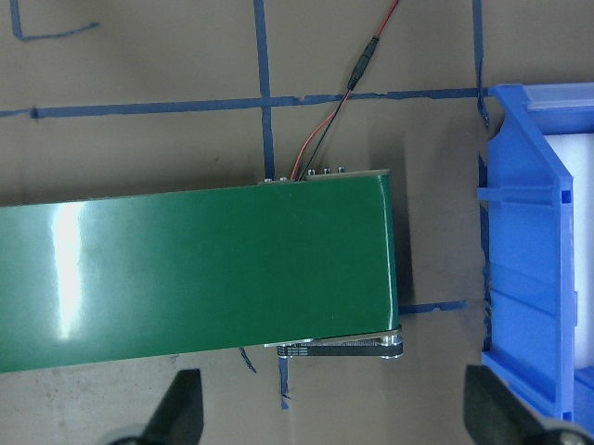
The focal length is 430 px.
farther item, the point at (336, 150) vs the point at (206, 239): the point at (336, 150)
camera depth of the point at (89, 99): 17 inches
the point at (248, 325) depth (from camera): 16 inches
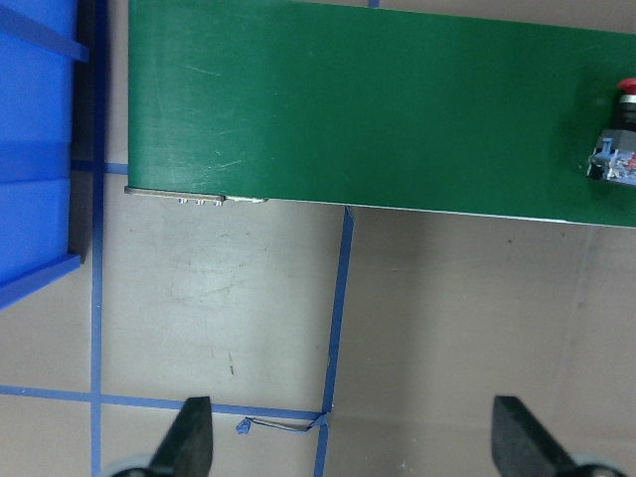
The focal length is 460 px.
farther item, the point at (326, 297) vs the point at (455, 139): the point at (326, 297)
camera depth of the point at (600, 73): 14 inches
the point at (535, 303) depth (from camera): 18 inches
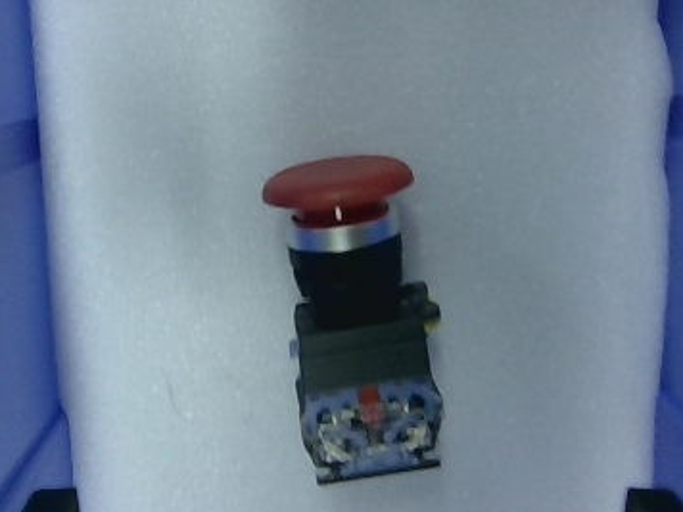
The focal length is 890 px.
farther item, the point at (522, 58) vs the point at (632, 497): the point at (522, 58)
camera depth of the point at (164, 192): 10 inches
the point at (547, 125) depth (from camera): 10 inches
